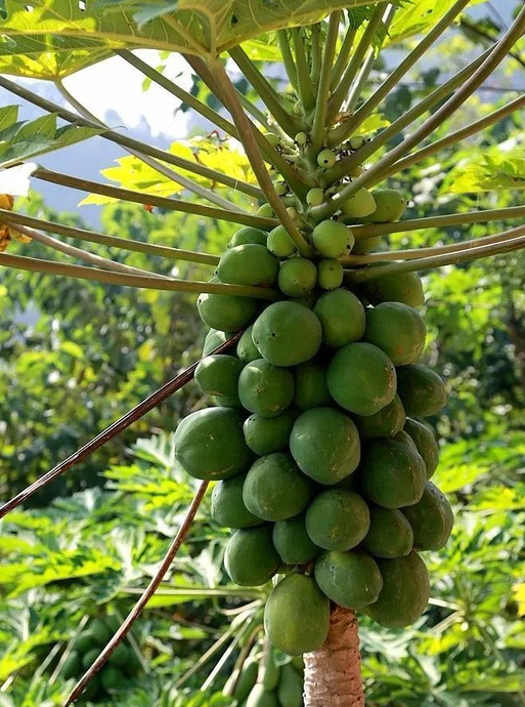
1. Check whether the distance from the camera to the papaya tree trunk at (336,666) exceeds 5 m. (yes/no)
No.
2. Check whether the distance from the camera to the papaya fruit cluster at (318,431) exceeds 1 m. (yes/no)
Yes.
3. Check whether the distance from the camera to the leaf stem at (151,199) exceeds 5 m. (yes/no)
No.
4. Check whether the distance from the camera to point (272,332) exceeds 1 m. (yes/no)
Yes.
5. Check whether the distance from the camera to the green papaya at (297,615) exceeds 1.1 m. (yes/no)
Yes.
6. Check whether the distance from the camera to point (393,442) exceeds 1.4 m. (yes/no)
Yes.
